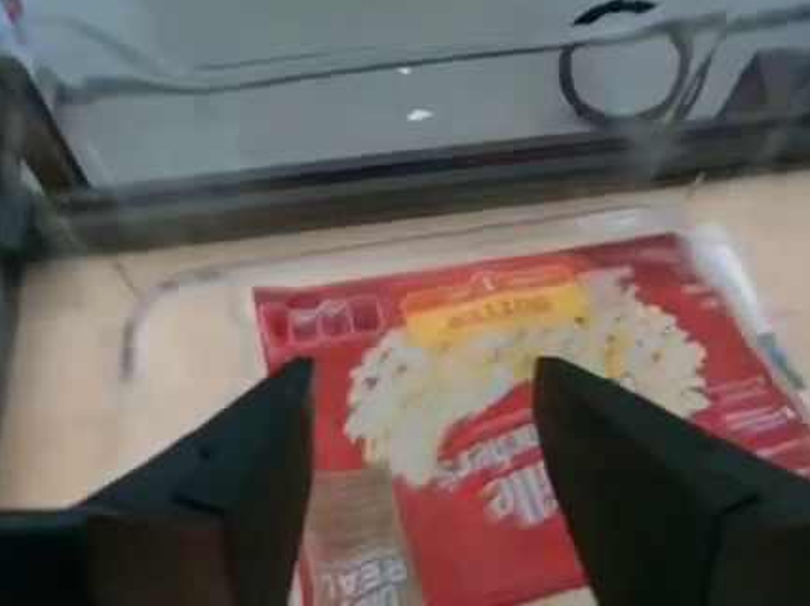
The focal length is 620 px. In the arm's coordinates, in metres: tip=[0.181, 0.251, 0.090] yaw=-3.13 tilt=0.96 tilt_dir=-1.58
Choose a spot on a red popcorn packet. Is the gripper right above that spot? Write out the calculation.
Red popcorn packet: at (434, 521)
Going straight down, the gripper lands at: (396, 500)
Gap right in the picture ≈ 0.011 m
Gap up in the picture ≈ -0.006 m
Picture right, in the arm's axes = (cos(yaw), sin(yaw)) = (cos(-3.13), sin(-3.13)) = (-1.000, -0.012)
Picture up, in the arm's axes = (-sin(yaw), cos(yaw)) = (0.012, -1.000)
Move = gap right × picture right + gap up × picture up = 0.011 × (-1.000, -0.012) + (-0.006) × (0.012, -1.000) = (-0.011, 0.006) m
New position = tip + move = (0.181, 0.251) + (-0.011, 0.006) = (0.170, 0.257) m
Distance to move = √((-0.011)² + 0.006²) = 0.013 m
Lined up (within 0.02 m)? 0.013 < 0.02, so yes
